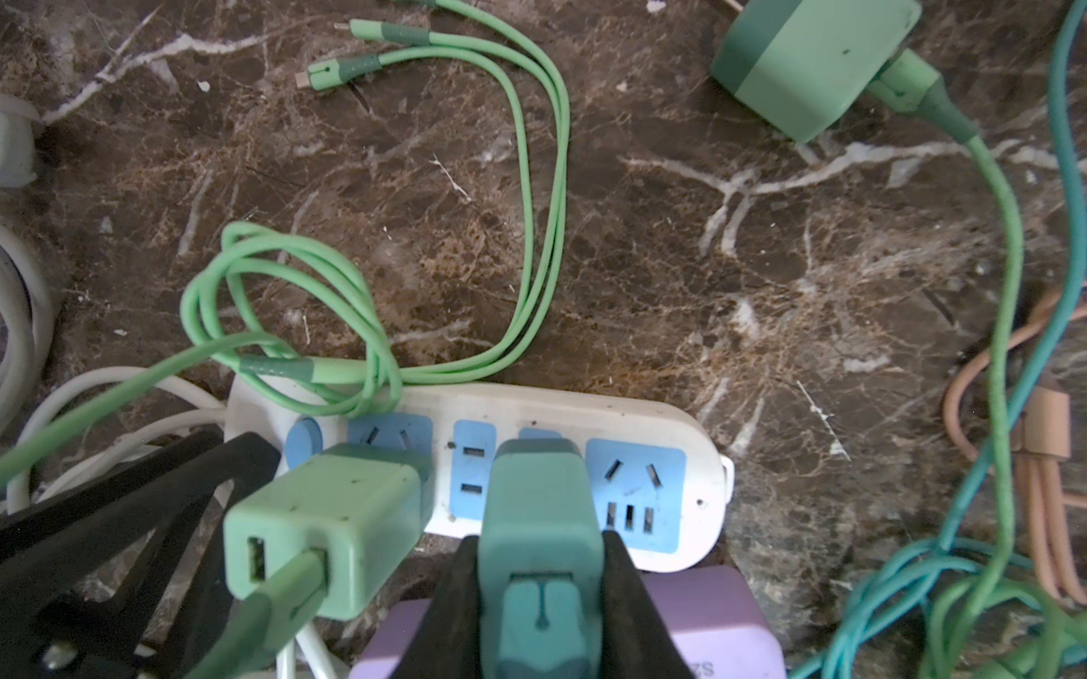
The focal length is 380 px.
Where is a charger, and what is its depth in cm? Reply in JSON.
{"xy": [541, 505], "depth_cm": 8.3}
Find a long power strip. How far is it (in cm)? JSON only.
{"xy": [702, 464], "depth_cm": 12.8}
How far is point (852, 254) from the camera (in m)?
0.145
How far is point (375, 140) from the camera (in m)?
0.169
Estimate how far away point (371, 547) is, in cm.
10.1
